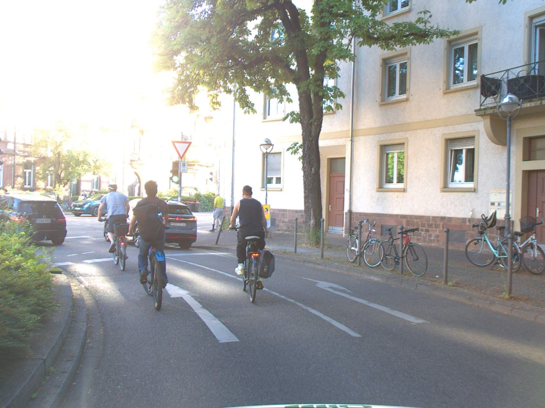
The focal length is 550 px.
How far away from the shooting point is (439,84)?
17.9m

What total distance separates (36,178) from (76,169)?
566 centimetres

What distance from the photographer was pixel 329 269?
44.1 ft

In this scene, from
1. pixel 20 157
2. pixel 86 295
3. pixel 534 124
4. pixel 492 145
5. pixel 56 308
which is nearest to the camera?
pixel 56 308

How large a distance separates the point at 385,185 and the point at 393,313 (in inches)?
509

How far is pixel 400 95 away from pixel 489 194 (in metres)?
5.26

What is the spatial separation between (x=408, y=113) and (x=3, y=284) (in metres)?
16.0

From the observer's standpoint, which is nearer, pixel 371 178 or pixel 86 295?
pixel 86 295

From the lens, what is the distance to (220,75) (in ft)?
65.1

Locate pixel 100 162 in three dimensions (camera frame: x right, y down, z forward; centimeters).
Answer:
(-1473, -338, 4804)

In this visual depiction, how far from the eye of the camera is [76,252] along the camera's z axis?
1614 cm

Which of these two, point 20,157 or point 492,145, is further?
point 20,157

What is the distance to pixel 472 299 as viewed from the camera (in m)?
9.14

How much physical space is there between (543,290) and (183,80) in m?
14.3

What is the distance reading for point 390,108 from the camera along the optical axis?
19785mm

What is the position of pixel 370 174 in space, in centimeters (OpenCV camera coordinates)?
(368, -105, 2059)

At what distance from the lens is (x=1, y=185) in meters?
47.3

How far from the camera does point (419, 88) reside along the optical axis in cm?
1861

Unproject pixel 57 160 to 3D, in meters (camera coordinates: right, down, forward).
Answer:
(-18.54, -3.53, 48.37)

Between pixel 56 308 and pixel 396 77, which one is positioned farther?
pixel 396 77

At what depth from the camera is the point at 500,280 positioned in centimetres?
1065

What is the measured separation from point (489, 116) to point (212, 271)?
348 inches

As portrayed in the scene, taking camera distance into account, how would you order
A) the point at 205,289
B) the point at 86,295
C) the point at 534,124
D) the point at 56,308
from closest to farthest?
the point at 56,308
the point at 86,295
the point at 205,289
the point at 534,124
